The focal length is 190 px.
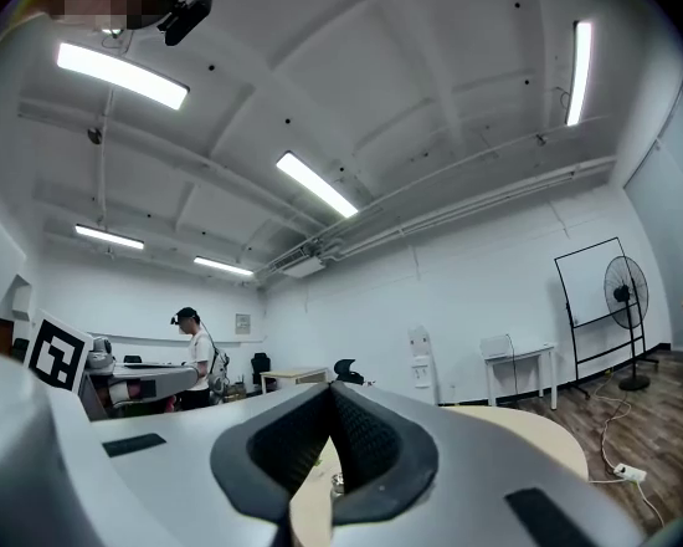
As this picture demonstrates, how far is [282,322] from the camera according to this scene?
446.1cm

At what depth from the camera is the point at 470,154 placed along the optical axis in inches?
100.65

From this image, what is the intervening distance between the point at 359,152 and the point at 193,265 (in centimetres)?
387.7

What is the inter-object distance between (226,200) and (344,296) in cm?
265.7

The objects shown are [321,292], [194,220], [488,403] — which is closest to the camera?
[488,403]

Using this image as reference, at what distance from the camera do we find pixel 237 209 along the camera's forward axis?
2.800 m

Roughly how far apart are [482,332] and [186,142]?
4.539m

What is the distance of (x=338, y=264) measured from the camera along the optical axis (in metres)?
3.909

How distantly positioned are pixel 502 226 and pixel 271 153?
341.0cm

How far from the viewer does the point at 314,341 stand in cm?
374.2

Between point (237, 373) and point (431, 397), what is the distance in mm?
4222

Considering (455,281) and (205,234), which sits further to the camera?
(205,234)

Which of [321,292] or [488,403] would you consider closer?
[488,403]

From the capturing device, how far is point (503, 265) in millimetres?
2202

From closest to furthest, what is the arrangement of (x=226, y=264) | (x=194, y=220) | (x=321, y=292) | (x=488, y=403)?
(x=488, y=403), (x=194, y=220), (x=226, y=264), (x=321, y=292)

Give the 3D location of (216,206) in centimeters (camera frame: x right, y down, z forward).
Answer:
(-199.9, -111.5, 263.6)

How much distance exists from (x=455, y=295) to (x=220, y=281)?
16.436ft

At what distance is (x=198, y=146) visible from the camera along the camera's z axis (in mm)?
1769

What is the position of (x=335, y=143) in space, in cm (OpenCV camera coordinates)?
(-6.1, -174.7, 228.5)

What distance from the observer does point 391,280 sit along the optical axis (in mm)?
3149

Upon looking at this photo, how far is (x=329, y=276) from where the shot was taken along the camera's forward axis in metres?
3.957

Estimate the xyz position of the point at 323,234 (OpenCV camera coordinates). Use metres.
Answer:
(-0.334, -0.739, 3.499)

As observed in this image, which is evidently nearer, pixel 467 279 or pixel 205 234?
pixel 467 279
